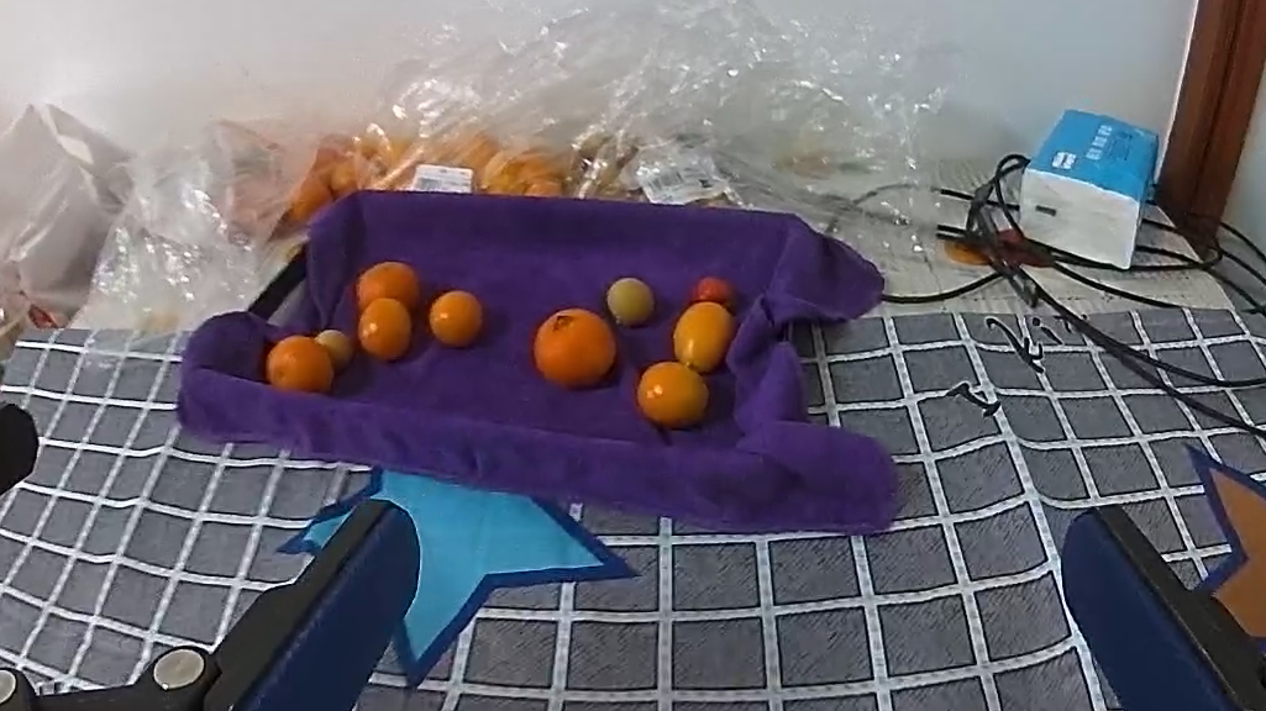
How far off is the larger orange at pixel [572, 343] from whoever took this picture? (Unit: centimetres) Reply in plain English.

The estimated depth of the larger orange at pixel [572, 343] from the camera is 38.2cm.

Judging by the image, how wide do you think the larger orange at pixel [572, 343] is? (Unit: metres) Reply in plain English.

Edge to edge, the larger orange at pixel [572, 343] spans 0.044m.

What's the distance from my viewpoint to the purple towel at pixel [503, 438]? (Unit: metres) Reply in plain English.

Relative to the camera, the purple towel at pixel [503, 438] sits at a depth of 0.327m.

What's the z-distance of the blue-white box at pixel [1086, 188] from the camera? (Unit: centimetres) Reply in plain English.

Relative to the camera, the blue-white box at pixel [1086, 188] sits at a depth of 47.9cm.

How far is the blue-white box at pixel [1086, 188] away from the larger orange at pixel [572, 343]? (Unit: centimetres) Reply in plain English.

The straight-line distance between the blue-white box at pixel [1086, 188] and the larger orange at pixel [572, 343] is 34.9cm.

